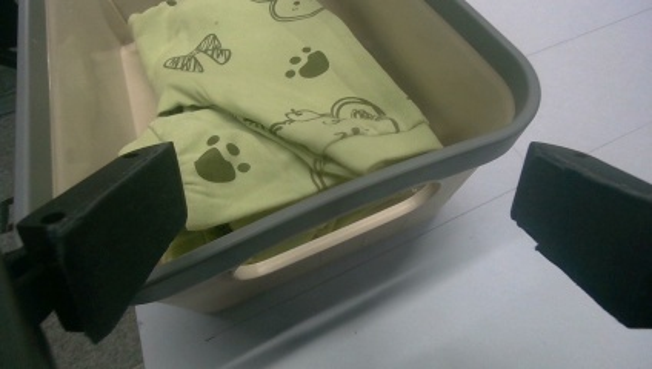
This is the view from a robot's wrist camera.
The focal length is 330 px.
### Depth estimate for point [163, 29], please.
9.7 inches

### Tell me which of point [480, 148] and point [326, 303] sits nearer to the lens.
Point [480, 148]

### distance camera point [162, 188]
3.2 inches

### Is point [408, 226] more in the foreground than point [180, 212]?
Nope

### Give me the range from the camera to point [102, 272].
2.5 inches

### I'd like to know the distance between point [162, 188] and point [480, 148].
4.0 inches

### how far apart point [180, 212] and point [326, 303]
4.3 inches

